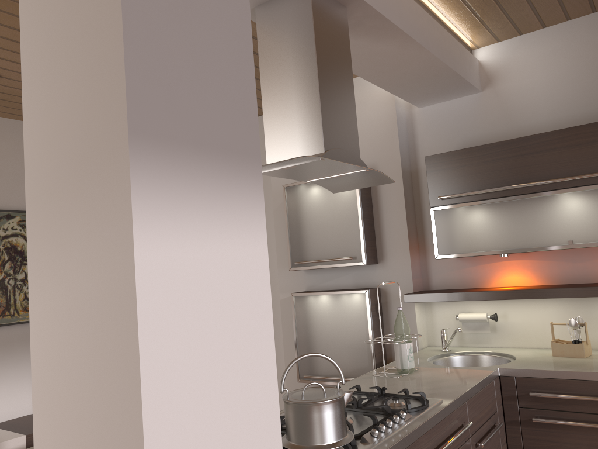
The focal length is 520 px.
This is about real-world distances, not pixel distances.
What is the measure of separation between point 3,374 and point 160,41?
3275 mm

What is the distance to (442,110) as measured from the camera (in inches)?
129

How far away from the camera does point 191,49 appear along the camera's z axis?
46.0 inches

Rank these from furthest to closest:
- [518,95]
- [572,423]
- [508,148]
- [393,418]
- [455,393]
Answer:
[518,95], [508,148], [572,423], [455,393], [393,418]

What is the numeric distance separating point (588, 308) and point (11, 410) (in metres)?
3.68

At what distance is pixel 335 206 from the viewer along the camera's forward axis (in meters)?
3.35

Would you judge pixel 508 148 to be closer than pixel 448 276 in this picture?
Yes

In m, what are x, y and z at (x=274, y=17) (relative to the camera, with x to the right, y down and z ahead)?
(-0.09, -0.74, 1.86)

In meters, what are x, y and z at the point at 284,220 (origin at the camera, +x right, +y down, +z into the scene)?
(-0.11, -0.03, 3.80)

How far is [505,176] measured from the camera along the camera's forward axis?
274 cm

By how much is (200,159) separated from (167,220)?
0.17 metres

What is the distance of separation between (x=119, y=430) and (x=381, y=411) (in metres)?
1.12

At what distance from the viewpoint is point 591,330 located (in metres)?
2.76

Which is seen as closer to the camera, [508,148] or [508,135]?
[508,148]

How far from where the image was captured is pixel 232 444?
1.13 meters

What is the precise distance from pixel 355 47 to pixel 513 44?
1235 millimetres

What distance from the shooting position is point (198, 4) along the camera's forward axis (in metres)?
1.20

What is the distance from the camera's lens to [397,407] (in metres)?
1.94

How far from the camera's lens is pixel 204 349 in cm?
110

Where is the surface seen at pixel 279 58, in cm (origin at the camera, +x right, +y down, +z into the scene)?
(-7, -59, 184)

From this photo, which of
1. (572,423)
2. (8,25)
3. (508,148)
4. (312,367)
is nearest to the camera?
(572,423)

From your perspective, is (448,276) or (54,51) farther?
(448,276)

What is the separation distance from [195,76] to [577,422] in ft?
7.16
